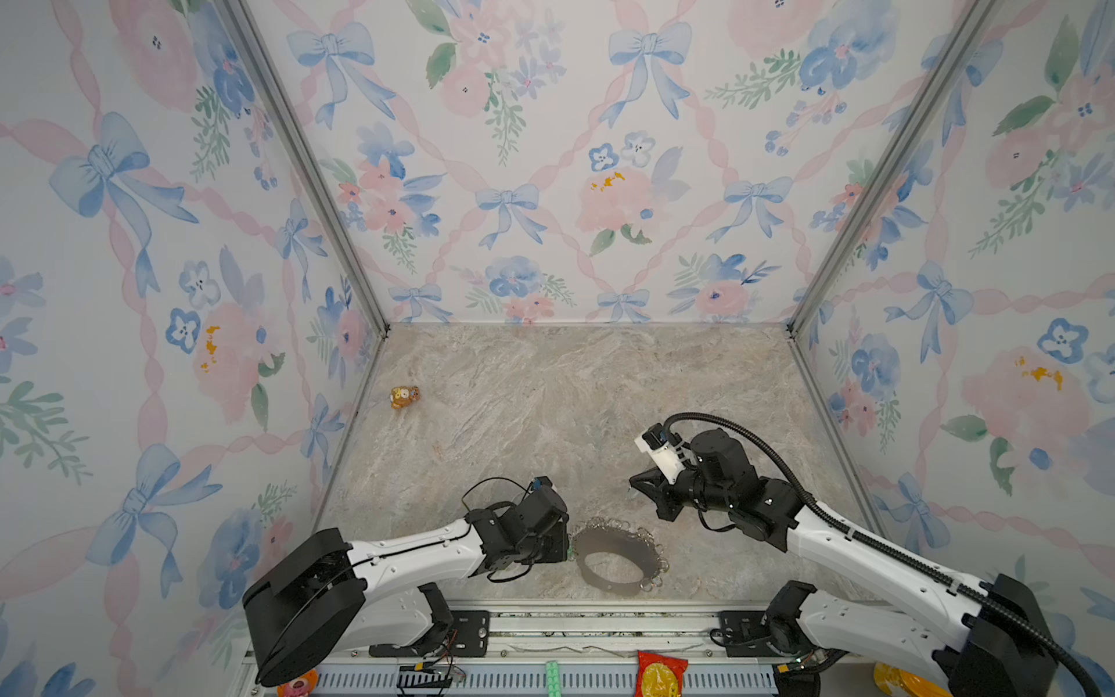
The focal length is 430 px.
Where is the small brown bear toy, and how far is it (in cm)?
(400, 396), 104.0 cm
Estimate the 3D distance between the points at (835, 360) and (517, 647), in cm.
98.7
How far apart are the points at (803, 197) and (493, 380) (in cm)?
84.2
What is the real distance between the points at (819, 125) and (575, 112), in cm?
48.3
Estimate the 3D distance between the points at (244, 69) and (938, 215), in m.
1.263
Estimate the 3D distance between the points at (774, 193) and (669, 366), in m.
0.467
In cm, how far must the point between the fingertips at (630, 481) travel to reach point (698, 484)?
14.8
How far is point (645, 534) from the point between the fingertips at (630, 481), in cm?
15.5
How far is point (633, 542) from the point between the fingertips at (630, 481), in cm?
16.0
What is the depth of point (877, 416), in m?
0.958
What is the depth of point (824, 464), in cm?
97.4
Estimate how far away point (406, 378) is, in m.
1.119
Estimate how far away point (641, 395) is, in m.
1.085
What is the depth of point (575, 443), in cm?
99.9
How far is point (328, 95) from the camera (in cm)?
81.1
